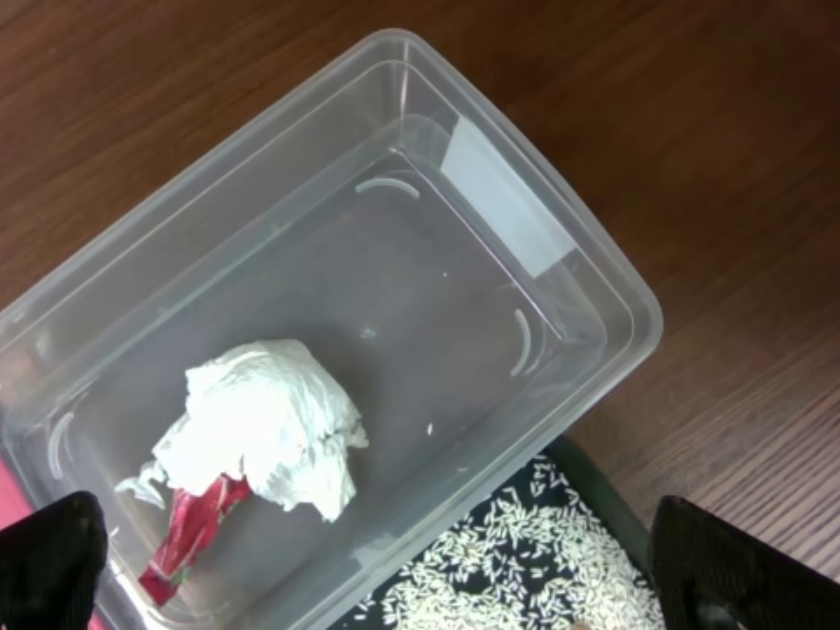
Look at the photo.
Question for the scene: gripper goes 11 cm ahead in its facing direction — is the red wrapper located at [200, 513] still beyond it? True or false?
Answer:
true
What direction, left or right, puts the gripper in line with the red wrapper located at [200, 513]? Tell me briefly.
Answer:
From what I can see, left.
